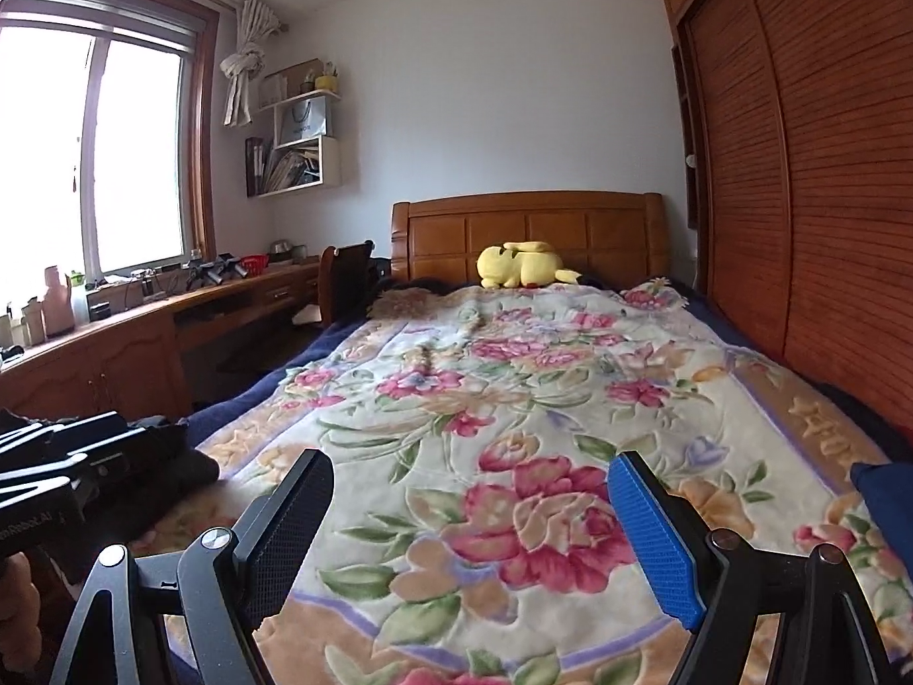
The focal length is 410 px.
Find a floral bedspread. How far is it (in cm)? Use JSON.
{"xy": [472, 605], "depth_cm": 34.5}
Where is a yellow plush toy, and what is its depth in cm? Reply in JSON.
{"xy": [530, 265], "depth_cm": 168.0}
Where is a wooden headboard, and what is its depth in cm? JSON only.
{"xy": [607, 235], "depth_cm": 181.1}
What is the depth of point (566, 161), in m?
1.831
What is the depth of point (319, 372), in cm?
107.5
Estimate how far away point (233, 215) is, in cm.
187.0
